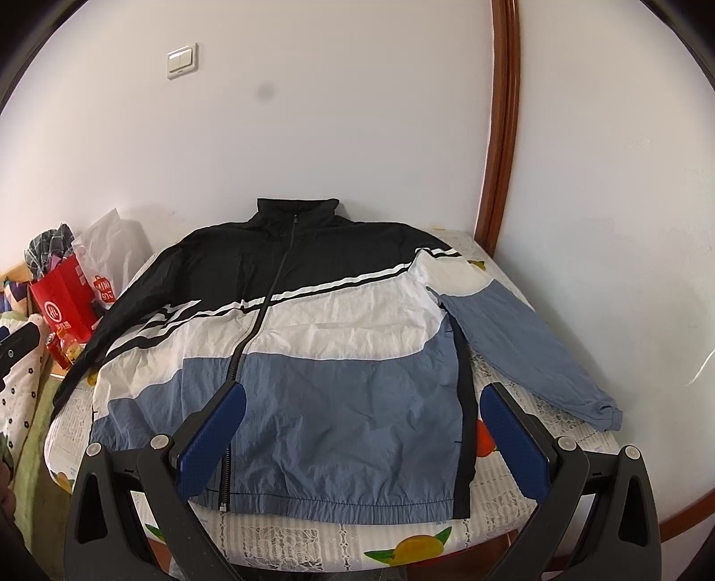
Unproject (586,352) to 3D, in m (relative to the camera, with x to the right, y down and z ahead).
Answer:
(0.434, 0.093, 0.405)

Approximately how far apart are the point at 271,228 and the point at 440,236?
43.6cm

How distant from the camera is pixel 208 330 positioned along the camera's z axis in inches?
13.99

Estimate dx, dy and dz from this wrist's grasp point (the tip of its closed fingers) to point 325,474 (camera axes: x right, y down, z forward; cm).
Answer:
(-3.9, 12.3, 9.3)

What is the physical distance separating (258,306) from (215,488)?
30.3 cm

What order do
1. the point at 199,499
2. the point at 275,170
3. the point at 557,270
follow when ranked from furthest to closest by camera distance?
the point at 275,170 > the point at 557,270 > the point at 199,499

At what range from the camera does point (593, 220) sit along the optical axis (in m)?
0.360

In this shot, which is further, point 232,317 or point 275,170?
point 275,170

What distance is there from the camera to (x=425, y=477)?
23.1cm

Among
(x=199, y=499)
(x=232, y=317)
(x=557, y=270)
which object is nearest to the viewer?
(x=199, y=499)

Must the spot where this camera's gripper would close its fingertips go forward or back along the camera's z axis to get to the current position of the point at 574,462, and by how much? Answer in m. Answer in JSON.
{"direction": "back", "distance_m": 0.079}

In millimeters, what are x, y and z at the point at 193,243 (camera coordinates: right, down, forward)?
(-419, -149, 565)

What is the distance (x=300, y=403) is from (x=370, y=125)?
0.602 meters

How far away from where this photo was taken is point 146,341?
0.335 meters

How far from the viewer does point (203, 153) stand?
0.520 m

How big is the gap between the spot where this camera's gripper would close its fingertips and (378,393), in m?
0.198

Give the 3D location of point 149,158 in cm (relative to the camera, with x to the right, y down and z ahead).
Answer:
(-57.4, -38.8, 48.2)

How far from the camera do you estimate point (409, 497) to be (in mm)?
215

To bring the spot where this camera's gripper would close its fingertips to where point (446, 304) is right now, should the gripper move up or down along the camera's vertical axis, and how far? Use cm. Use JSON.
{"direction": "up", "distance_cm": 3.7}

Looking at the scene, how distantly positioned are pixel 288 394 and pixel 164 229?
0.672 m

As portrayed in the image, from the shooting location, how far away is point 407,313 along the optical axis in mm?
441

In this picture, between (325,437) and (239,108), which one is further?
(239,108)

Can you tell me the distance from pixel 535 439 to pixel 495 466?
0.244 meters

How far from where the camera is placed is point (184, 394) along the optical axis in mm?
266

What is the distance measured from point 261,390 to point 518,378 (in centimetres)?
33.2

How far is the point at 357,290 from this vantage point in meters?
0.486

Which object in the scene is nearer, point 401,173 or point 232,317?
point 232,317
